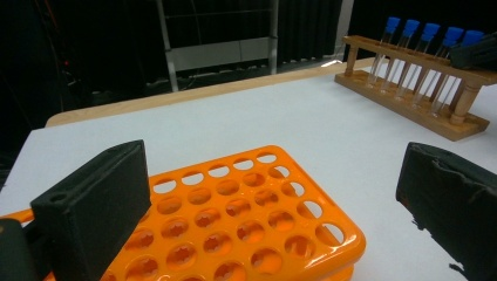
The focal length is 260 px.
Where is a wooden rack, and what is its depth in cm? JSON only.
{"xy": [456, 124], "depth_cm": 33.8}
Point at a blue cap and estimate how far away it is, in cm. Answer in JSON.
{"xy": [474, 35], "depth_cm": 29.7}
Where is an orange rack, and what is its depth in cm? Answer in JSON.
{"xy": [242, 221], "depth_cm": 17.1}
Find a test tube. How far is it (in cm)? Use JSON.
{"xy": [392, 22], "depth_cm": 39.1}
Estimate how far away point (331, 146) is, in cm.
32.6
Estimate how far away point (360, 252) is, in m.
0.155
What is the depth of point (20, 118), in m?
1.151
